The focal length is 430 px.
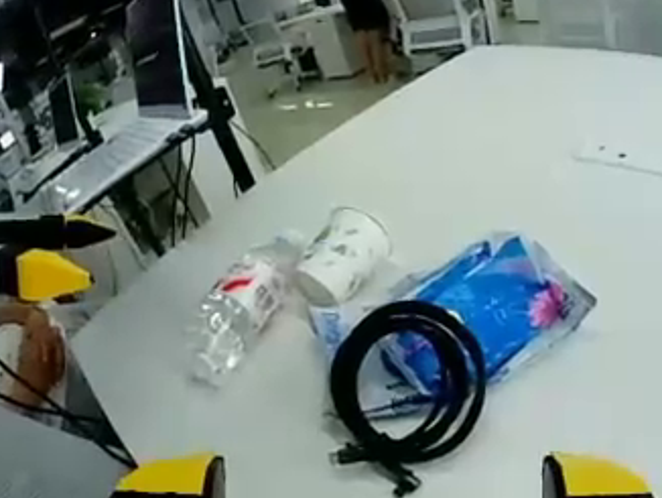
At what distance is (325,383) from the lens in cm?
33.5

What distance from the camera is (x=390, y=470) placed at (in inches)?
9.88

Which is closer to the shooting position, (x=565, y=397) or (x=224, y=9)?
(x=565, y=397)

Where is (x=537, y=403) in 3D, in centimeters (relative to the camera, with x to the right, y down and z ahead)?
(14.0, 10.6, 25.6)

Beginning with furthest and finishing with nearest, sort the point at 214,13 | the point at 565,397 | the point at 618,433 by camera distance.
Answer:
1. the point at 214,13
2. the point at 565,397
3. the point at 618,433

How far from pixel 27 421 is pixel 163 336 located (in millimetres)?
197

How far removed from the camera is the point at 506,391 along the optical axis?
27.4 centimetres

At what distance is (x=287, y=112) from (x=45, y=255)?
394.5 cm

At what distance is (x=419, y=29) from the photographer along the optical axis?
105.24 inches

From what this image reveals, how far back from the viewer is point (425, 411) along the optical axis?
0.284 m

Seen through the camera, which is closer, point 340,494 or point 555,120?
point 340,494

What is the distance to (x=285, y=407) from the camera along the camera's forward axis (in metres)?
0.327

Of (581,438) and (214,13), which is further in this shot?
(214,13)

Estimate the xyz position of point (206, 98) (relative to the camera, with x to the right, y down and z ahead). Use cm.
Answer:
(-23.0, -27.3, 72.7)

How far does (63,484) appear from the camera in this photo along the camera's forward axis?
248mm

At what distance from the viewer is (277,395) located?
0.340m

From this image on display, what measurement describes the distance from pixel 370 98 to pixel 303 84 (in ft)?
4.739

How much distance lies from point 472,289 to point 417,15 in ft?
9.420

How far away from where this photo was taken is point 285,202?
615 mm

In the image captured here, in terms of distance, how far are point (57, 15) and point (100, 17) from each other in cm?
60.4

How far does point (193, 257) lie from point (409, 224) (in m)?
0.298

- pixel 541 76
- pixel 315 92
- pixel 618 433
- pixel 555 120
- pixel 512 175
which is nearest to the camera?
pixel 618 433

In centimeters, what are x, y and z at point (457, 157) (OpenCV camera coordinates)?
(17.4, -12.8, 56.8)
